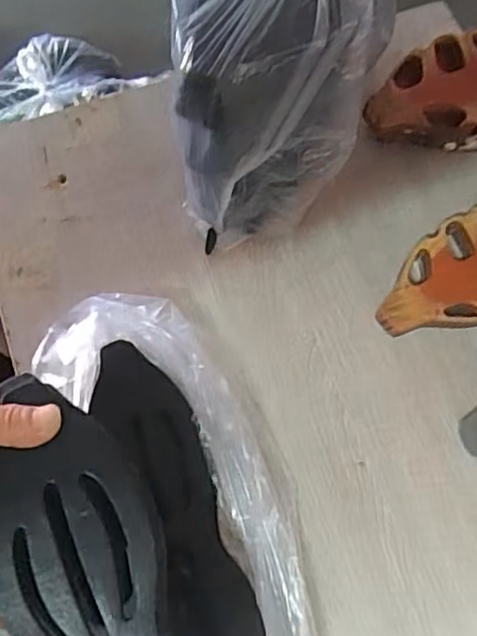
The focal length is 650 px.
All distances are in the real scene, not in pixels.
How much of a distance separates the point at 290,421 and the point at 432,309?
0.168m

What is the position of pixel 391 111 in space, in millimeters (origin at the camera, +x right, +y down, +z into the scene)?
(145, -198, 640)

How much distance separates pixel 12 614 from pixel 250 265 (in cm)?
39.3

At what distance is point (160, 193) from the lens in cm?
67.8

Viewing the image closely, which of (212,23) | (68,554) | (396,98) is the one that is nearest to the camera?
(68,554)

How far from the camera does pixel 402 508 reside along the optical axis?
59.4 centimetres

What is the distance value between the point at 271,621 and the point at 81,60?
1151 millimetres

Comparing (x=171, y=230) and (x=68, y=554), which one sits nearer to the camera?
(x=68, y=554)

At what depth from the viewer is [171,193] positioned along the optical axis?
676mm

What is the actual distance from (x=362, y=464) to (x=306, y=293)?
6.66 inches

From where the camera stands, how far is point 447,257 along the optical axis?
656mm

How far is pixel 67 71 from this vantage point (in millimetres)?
1303

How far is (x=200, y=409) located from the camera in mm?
557

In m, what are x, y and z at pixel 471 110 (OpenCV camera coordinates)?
(0.215, -0.193, 0.629)

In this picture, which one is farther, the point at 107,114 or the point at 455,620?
the point at 107,114

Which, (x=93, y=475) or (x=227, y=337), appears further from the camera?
(x=227, y=337)

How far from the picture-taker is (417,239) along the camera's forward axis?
2.190 ft

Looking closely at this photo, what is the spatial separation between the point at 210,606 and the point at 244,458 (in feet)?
0.389

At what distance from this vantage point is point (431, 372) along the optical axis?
63.6 cm

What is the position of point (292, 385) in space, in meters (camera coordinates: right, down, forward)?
(0.050, 0.064, 0.621)

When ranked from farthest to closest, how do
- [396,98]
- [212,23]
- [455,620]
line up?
1. [396,98]
2. [455,620]
3. [212,23]

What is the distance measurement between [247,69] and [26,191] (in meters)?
0.329

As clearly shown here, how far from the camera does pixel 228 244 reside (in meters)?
0.665
